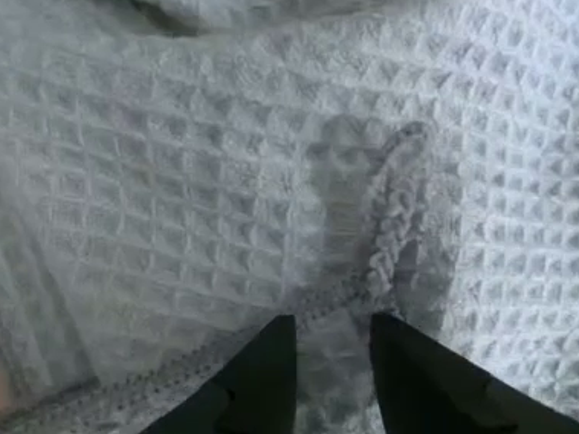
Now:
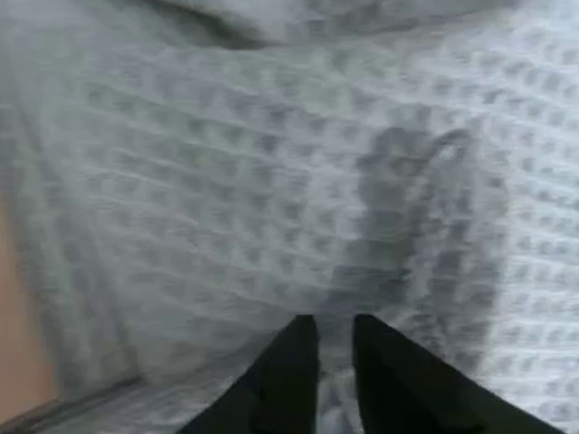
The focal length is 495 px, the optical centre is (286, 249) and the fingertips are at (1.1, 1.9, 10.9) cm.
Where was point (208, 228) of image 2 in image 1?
[160, 223]
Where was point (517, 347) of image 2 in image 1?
[475, 333]
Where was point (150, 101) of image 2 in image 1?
[88, 93]
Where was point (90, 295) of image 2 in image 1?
[37, 298]
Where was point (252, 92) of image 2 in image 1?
[192, 81]
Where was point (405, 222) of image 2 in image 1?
[363, 217]
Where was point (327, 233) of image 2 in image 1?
[280, 226]
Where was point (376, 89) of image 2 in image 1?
[320, 75]
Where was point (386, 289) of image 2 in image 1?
[349, 284]
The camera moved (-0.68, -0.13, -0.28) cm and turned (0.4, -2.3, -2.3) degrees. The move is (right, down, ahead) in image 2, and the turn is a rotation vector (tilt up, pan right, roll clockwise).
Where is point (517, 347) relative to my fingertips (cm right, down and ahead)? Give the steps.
In image 1: (475, 333)
Lens distortion: small
With the camera's turn undone = (475, 333) rotated by (-0.4, 2.3, 2.3) degrees = (495, 346)
Shift in x = 495 - 517 = -22 px
Pixels from centre = 495 - 286 = 209 px
Depth = (focal length * move right - pixels from centre * move ahead) / shift = (495 * (-0.68) - 209 * (-0.28)) / (-22) = (-336.6 - (-58.52)) / (-22) = -278.08 / (-22) = 12.6 cm
Right of the camera = (x - centre x) * depth / focal length = (517 - 286) * 12.6 / 495 = 5.9 cm
Down from the camera = (y - centre y) * depth / focal length = (347 - 249) * 12.6 / 495 = 2.5 cm
Offset = (right, down, depth) - fingertips = (5.9, 2.5, 12.6) - (1.1, 1.9, 10.9) = (4.8, 0.6, 1.7) cm
Would the fingertips close on that exact spot? maybe
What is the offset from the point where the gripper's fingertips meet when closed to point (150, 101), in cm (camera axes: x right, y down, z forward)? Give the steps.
In image 1: (88, 93)
Lens distortion: small
With the camera's turn undone = (88, 93) rotated by (-0.4, 2.3, 2.3) degrees = (117, 92)
Shift in x = 117 - 150 = -33 px
Pixels from centre = 117 - 286 = -169 px
Depth = (focal length * move right - pixels from centre * move ahead) / shift = (495 * (-0.68) - (-169) * (-0.28)) / (-33) = (-336.6 - 47.32) / (-33) = -383.92 / (-33) = 11.6 cm
Right of the camera = (x - centre x) * depth / focal length = (150 - 286) * 11.6 / 495 = -3.2 cm
Down from the camera = (y - centre y) * depth / focal length = (101 - 249) * 11.6 / 495 = -3.5 cm
Offset = (right, down, depth) - fingertips = (-3.2, -3.5, 11.6) - (1.1, 1.9, 10.9) = (-4.3, -5.4, 0.7) cm
Would the fingertips close on that exact spot? no
